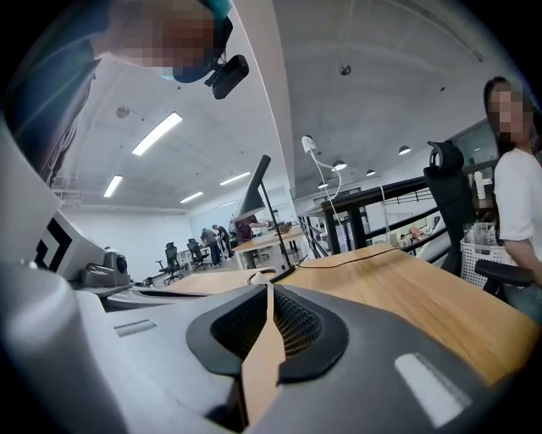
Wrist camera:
1. how about the spot at x=235, y=121, is it farther than 400 centimeters from the camera
[a] No [b] Yes
a
2. Give me the depth of the spot at x=231, y=318.
[a] 24 centimeters [b] 6 centimeters [c] 3 centimeters [d] 12 centimeters
b
3. Report the depth value at the spot at x=207, y=194.
[a] 251 centimeters [b] 121 centimeters [c] 1081 centimeters [d] 520 centimeters
d
4. Quick one: the spot at x=196, y=219 or the spot at x=370, y=132, which is farther out from the camera?
[a] the spot at x=370, y=132 [b] the spot at x=196, y=219
b
5. How far is the spot at x=196, y=219 to the spot at x=231, y=318?
[a] 923 centimeters [b] 602 centimeters
b
6. Estimate how far from the lens the spot at x=375, y=122 is.
[a] 480 centimeters [b] 278 centimeters
b
7. the depth at the spot at x=273, y=187?
[a] 900 centimeters [b] 266 centimeters [c] 144 centimeters [d] 489 centimeters
d
